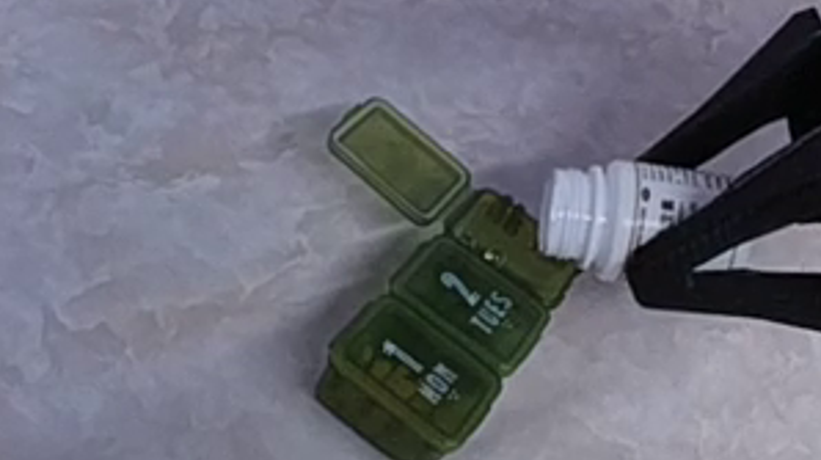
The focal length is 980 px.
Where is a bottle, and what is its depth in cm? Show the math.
Position in the image: (615, 213)
Opposite edges: (624, 271), (638, 162)
Size in the image = √((638 − 624)² + (271 − 162)²) = 110 px
Physical size ≈ 3.0 cm
Distance = focal length × physical size / size in the image = 980 × 3.0 / 110 = 26.7 cm
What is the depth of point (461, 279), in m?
0.26
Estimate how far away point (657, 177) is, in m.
0.25
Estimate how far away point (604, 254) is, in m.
0.25
